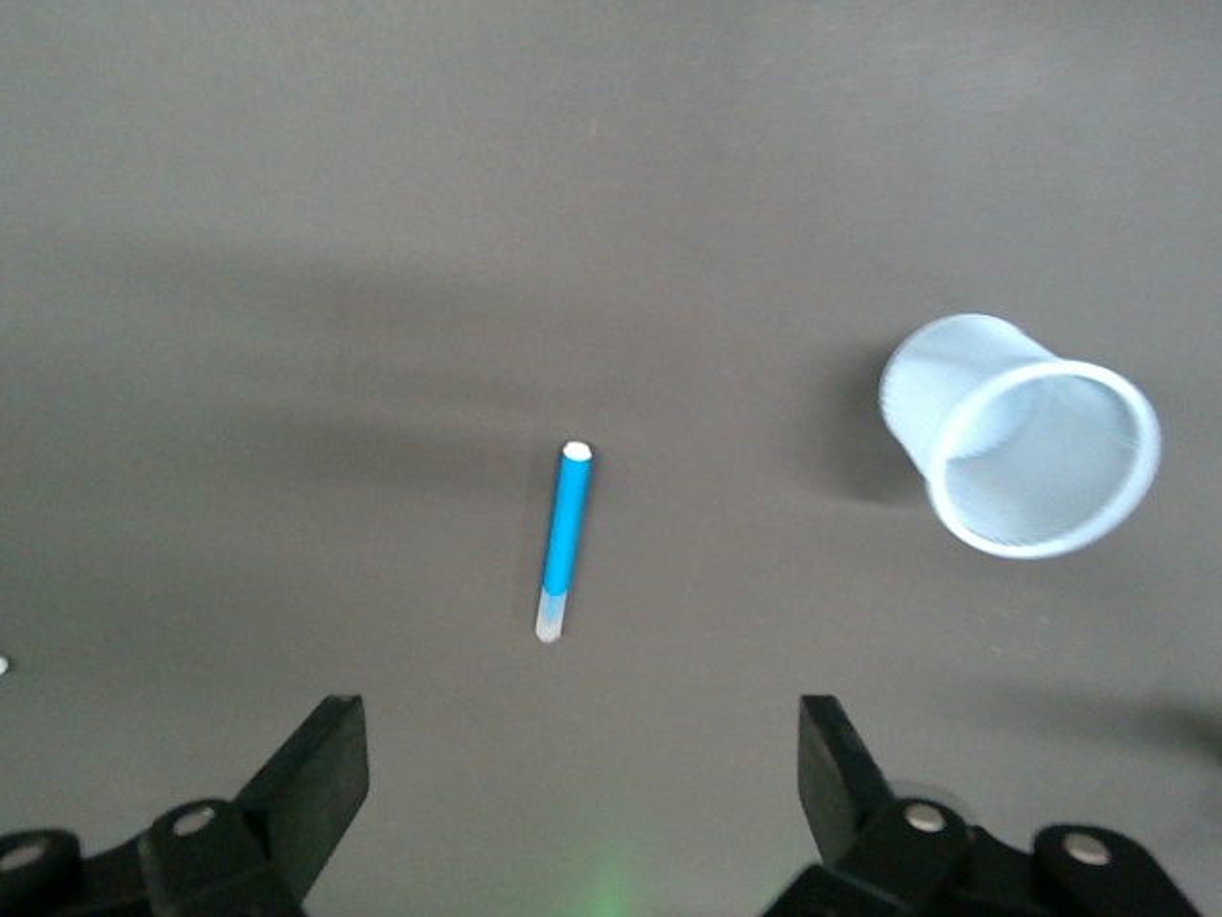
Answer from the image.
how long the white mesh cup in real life 12.7 cm, roughly.
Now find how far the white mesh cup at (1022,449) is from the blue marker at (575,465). I'd say 23.3 cm.
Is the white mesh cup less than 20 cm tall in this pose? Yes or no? yes
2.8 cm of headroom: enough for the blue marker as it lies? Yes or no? yes
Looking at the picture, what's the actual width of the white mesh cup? Around 8.6 cm, I'd say.
